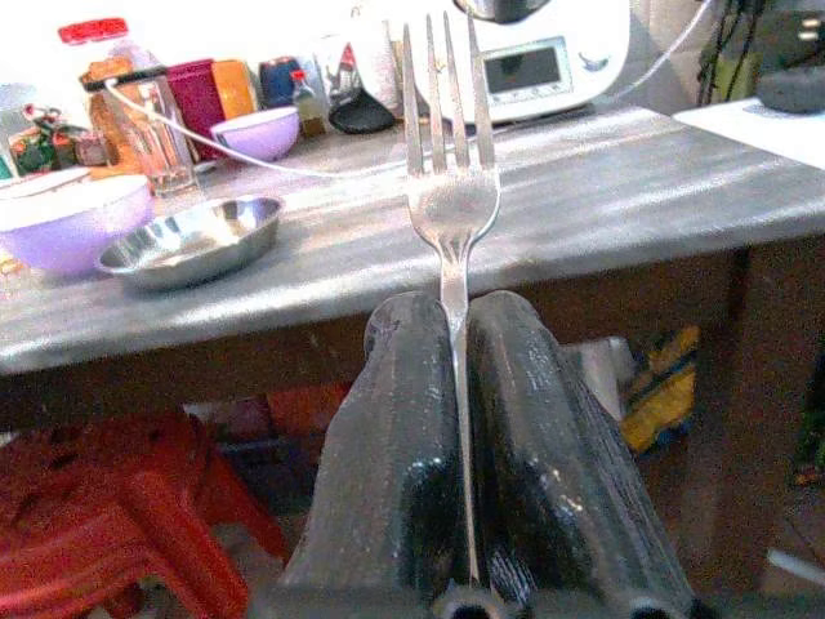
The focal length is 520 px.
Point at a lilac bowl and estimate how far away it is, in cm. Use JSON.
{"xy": [264, 134], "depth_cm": 76.3}
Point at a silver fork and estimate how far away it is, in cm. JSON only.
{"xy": [454, 200], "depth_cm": 12.4}
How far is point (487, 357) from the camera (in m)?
0.076
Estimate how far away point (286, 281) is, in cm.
36.7
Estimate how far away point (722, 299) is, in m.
0.363
